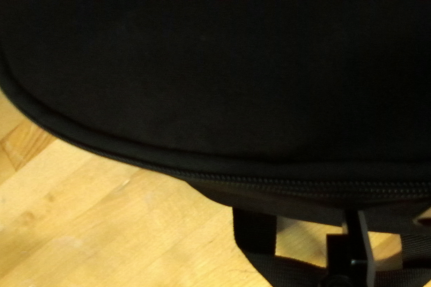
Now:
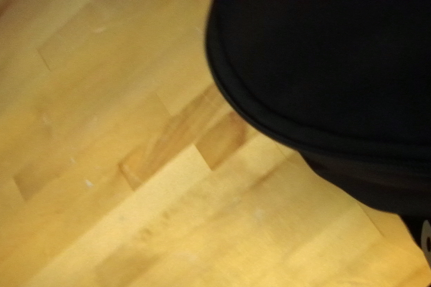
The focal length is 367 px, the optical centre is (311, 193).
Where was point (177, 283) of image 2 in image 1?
[60, 270]
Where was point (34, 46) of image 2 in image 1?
out of view
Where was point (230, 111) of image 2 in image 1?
hidden
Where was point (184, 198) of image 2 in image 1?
[70, 179]
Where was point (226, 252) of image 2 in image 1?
[113, 237]
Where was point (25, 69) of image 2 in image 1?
out of view
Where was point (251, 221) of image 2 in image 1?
[140, 205]
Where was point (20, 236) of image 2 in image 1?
out of view
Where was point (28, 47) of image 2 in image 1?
out of view
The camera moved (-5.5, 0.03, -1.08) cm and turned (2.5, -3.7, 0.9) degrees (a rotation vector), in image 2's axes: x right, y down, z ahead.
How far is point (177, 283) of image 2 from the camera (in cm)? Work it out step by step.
Same point in image 1: (60, 270)
Lens distortion: small
Corrected for the turn = (60, 270) rotated by (-2.5, 3.7, -0.9) degrees = (92, 287)
Shift in x = 92 - 177 = -85 px
Pixels from centre = 92 - 311 = -219 px
Depth = (focal length × move right - pixels from centre × move ahead) / shift = (367 × (-5.5) - (-219) × (-1.08)) / (-85) = (-2018.5 - 236.52) / (-85) = -2255.02 / (-85) = 26.5 cm
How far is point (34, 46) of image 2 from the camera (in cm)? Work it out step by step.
Same point in image 1: out of view, so can't triangulate
Depth by eye ≈ 32.5 cm
